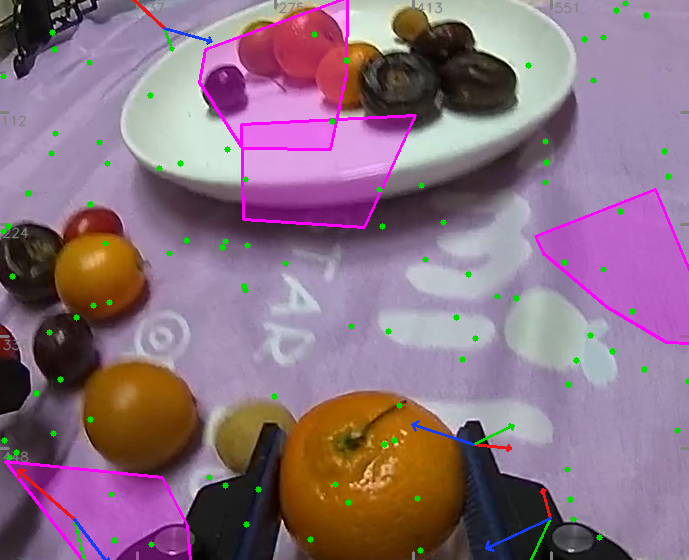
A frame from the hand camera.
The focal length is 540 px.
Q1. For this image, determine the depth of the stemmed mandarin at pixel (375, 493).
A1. 9.3 cm

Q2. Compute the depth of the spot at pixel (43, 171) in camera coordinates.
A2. 32.5 cm

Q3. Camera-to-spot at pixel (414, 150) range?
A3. 25.0 cm

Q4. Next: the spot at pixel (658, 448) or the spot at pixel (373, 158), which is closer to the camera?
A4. the spot at pixel (658, 448)

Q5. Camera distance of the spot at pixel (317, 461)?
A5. 9.9 cm

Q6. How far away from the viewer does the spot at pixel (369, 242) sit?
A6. 22.3 cm

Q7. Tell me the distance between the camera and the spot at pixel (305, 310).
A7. 20.3 cm

